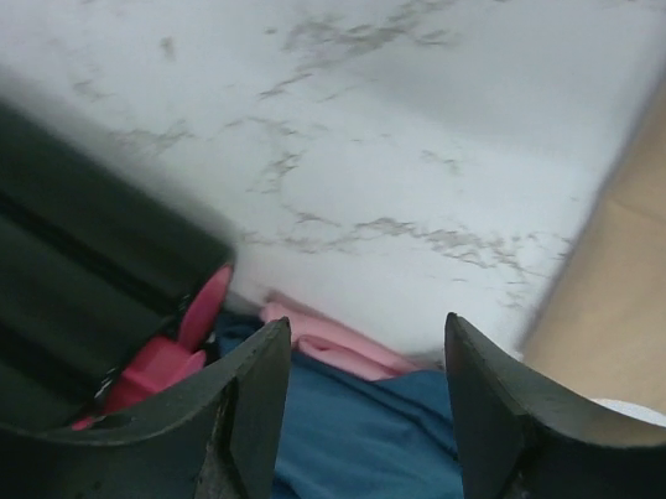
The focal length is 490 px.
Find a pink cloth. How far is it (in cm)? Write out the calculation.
Position in the image: (327, 342)
Endpoints: (261, 313), (402, 374)
Span in the image = √((402 - 261)² + (374 - 313)²) = 154 px
Actual span ≈ 10.0 cm
Depth = focal length · actual span / span in the image = 490 · 10.0 / 154 = 31.8 cm
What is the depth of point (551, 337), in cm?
26.4
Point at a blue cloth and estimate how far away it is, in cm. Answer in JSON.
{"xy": [368, 453], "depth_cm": 34.5}
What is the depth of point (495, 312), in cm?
26.8
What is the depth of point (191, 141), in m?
0.27
